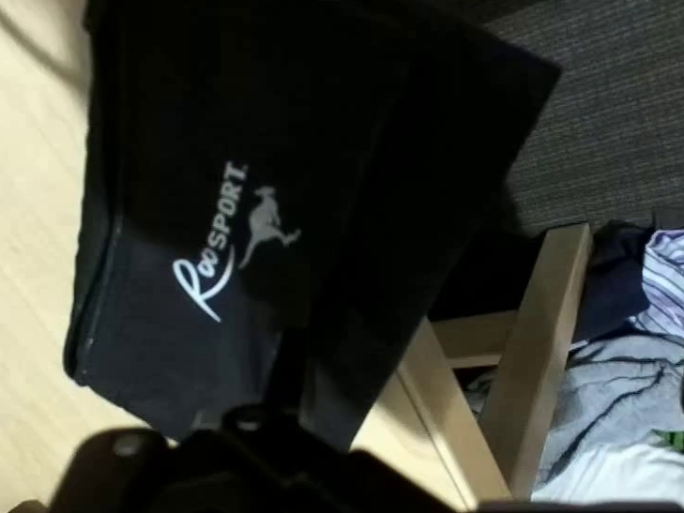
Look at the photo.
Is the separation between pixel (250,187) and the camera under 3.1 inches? no
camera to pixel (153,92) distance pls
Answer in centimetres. about 17.2 centimetres
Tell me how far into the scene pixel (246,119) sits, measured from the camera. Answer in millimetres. about 166 millimetres
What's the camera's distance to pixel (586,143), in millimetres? about 932 millimetres
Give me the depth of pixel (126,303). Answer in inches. about 8.3 inches
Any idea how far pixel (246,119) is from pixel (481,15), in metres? about 0.814 metres
